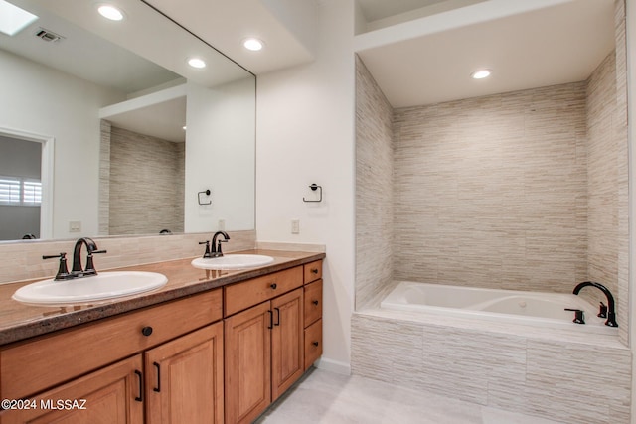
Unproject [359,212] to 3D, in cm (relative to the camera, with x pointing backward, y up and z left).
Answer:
(-227, 0, -31)

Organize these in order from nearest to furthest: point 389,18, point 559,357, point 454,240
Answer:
1. point 559,357
2. point 389,18
3. point 454,240

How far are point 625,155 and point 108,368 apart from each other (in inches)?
101

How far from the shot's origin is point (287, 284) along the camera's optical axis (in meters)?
1.84

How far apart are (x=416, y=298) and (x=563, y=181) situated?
1.65 meters

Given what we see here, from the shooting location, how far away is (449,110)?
3.02 metres

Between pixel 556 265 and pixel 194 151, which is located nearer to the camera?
pixel 194 151

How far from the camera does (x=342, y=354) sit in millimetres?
2211

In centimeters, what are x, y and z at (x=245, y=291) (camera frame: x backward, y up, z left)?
(-150, -40, 36)

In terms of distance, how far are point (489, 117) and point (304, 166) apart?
190 cm

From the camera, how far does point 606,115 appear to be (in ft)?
7.16

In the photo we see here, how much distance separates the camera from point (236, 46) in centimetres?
211

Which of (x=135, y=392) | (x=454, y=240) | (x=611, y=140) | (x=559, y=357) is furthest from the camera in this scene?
(x=454, y=240)

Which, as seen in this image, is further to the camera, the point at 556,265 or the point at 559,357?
the point at 556,265

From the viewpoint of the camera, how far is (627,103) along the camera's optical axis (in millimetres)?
1632

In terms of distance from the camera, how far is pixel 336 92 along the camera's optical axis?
225 cm

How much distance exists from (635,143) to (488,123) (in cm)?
139

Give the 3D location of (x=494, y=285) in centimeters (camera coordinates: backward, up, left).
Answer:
(-285, -70, -168)

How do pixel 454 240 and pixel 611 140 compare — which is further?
pixel 454 240

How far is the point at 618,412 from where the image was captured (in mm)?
1583

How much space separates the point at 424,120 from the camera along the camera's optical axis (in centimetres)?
313

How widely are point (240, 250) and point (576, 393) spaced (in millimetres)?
2285

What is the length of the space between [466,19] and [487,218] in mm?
1768
